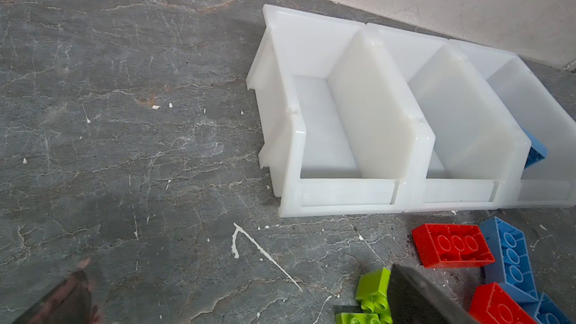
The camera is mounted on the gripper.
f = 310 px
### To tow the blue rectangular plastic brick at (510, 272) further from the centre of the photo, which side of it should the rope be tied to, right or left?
Right

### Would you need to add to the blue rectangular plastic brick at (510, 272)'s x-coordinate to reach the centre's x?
No

